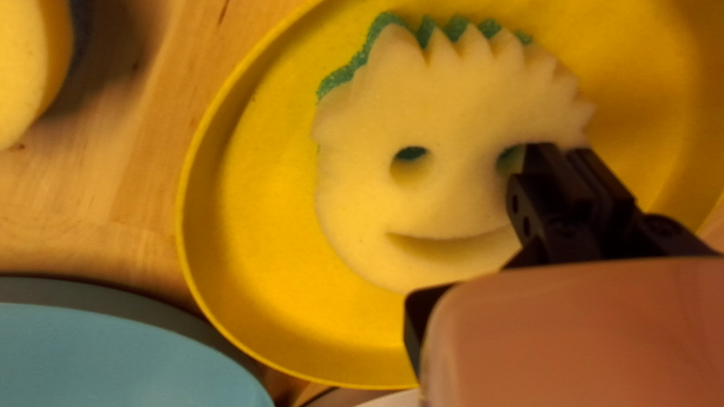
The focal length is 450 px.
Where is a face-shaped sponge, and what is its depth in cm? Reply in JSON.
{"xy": [446, 197], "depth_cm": 15.5}
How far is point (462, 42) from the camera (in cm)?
13.7
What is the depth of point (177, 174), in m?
0.18
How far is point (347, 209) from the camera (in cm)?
15.3
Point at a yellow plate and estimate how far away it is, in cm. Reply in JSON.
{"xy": [237, 231], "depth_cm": 19.7}
